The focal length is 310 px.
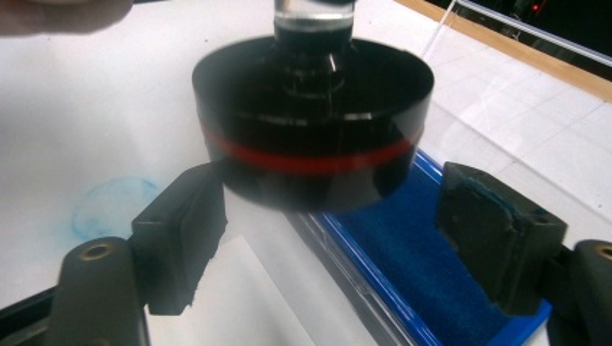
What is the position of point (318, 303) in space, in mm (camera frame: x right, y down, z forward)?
(6, 60, 145)

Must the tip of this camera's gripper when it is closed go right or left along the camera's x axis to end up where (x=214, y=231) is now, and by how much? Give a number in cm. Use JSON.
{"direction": "left", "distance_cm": 3.5}

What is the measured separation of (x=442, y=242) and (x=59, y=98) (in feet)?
0.934

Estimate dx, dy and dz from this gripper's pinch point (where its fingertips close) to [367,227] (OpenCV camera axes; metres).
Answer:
(0.023, 0.019, 0.046)

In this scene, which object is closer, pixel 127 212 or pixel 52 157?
pixel 127 212

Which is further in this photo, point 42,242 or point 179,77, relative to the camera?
point 179,77

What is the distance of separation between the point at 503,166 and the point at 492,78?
13.0 cm

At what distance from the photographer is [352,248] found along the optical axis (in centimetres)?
14.9

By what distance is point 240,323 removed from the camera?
5.42 inches

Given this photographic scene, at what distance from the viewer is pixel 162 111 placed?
0.772 ft

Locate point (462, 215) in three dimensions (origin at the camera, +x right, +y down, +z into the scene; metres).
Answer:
(0.045, 0.012, 0.088)

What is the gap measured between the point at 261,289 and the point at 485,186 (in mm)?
108

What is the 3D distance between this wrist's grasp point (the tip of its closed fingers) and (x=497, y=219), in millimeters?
53

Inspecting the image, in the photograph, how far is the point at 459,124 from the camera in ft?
0.809

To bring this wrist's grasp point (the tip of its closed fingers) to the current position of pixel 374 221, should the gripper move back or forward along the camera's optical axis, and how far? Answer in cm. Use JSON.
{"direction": "forward", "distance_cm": 4.9}

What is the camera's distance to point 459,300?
13.5cm

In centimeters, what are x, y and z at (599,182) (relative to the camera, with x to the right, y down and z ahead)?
(20.0, 0.6, 21.1)

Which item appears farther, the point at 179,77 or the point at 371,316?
the point at 179,77

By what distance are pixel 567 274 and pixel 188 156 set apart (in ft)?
0.640

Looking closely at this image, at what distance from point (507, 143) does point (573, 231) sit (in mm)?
77

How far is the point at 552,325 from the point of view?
2.60 inches

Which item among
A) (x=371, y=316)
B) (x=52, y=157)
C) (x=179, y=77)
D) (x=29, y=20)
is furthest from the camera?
(x=179, y=77)

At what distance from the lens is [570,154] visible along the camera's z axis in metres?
0.229

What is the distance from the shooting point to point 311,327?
13.8cm

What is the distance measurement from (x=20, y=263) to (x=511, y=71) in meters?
0.409

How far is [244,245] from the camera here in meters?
0.164

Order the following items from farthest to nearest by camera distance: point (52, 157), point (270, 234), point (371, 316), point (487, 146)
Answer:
point (487, 146) → point (52, 157) → point (270, 234) → point (371, 316)
